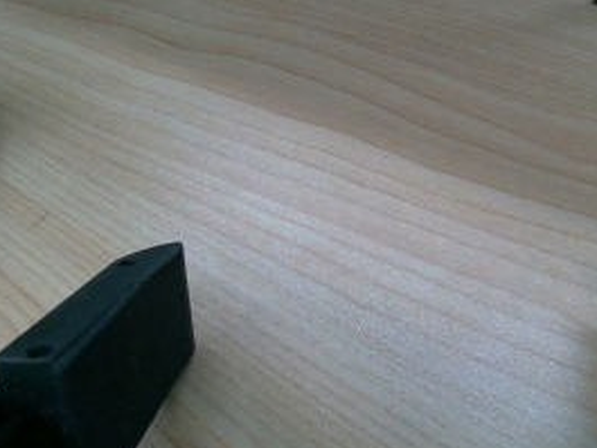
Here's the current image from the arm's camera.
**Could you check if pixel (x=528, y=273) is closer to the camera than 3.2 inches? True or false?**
false

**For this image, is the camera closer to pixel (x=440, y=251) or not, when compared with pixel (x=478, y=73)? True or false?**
true

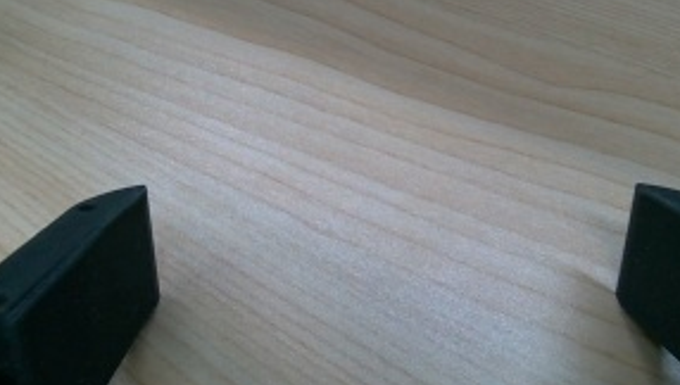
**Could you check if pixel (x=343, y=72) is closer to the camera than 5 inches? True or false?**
false

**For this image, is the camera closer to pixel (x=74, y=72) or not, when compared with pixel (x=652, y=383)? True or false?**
false

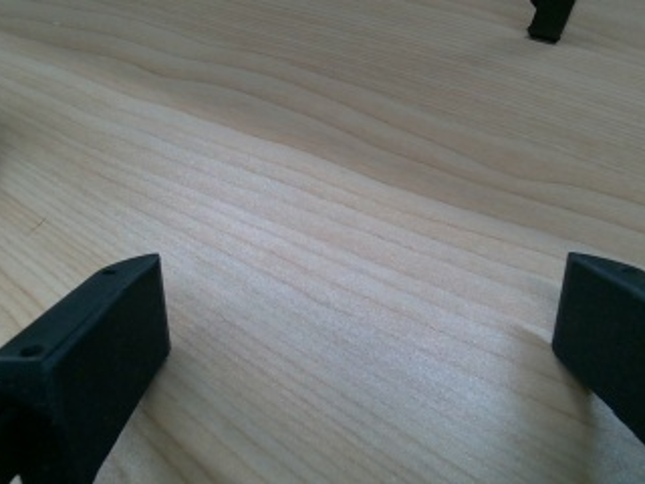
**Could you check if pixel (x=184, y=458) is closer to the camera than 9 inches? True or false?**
true

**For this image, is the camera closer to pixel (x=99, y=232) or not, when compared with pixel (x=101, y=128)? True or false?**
true

